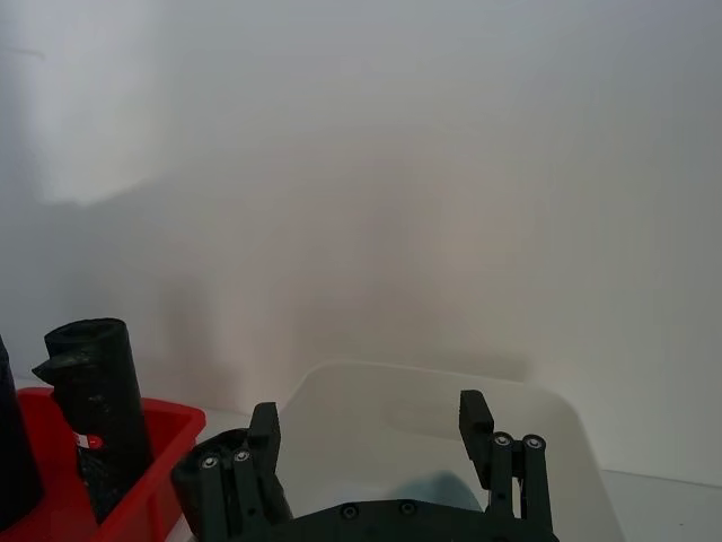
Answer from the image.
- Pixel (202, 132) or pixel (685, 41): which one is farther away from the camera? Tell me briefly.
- I think pixel (202, 132).
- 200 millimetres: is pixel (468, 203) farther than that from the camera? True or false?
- true
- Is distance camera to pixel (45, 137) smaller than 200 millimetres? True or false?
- false
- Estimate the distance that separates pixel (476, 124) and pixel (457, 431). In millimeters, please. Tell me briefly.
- That's roughly 242 millimetres.
